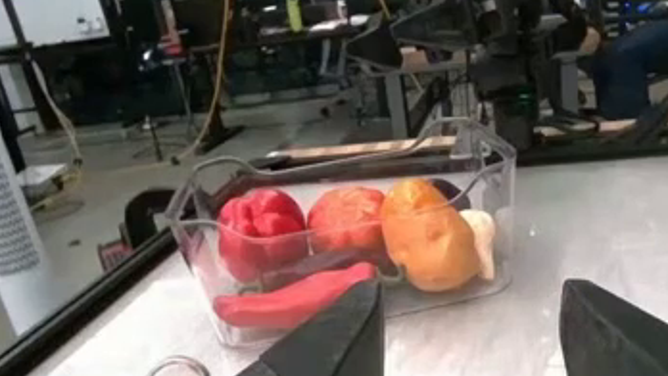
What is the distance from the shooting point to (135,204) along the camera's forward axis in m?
0.782

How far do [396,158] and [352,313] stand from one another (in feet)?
2.409

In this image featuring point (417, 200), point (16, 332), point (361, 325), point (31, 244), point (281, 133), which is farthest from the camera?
point (281, 133)

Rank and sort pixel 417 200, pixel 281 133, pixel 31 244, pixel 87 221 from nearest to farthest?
pixel 417 200 < pixel 31 244 < pixel 87 221 < pixel 281 133

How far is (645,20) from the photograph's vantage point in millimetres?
2131

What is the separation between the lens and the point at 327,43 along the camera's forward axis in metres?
5.028

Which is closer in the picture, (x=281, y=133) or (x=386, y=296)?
(x=386, y=296)

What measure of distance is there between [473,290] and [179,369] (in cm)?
22.7

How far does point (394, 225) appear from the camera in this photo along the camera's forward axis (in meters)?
0.473

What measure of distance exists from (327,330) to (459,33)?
51.8cm

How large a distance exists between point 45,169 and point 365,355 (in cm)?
521.3

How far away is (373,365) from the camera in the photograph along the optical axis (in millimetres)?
89

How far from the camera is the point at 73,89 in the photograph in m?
5.423

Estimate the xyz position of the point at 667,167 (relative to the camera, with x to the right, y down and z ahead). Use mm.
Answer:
(376, -23, 660)

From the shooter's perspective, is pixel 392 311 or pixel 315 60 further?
pixel 315 60

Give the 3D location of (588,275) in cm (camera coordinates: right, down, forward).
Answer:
(20.3, 7.0, 47.3)

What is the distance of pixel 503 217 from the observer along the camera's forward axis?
19.27 inches

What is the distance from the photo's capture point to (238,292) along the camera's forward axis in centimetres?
48.7

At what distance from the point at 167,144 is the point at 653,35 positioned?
13.227 feet

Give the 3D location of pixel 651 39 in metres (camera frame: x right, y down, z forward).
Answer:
(1.132, -0.532, 2.098)

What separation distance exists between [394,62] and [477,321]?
27.5cm

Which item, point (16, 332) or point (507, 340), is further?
point (16, 332)

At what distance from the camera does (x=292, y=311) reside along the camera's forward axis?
18.17 inches
